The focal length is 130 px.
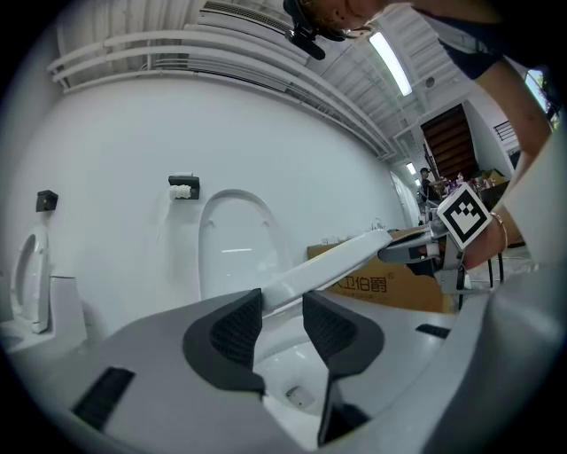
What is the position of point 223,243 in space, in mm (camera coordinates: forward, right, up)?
(519, -244, -66)

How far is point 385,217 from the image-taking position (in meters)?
2.084

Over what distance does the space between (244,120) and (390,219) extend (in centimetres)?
286.3

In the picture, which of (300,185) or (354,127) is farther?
(354,127)

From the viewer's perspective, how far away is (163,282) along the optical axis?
0.504 meters

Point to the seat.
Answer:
(341, 260)

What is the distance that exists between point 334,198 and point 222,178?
1.125 meters

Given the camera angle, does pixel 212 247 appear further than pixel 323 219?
No

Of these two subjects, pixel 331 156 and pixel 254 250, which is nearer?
pixel 254 250

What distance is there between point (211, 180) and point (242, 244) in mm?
534

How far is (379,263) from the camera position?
19.31 inches

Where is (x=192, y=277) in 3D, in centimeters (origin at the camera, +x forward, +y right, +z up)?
(58.8, -46.4, -26.0)

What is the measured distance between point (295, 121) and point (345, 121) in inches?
32.38

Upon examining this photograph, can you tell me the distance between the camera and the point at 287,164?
1.189 meters

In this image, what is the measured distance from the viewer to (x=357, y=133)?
1810 mm

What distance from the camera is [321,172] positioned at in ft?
4.640

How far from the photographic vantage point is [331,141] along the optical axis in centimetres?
183.3

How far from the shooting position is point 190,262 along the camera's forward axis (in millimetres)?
606
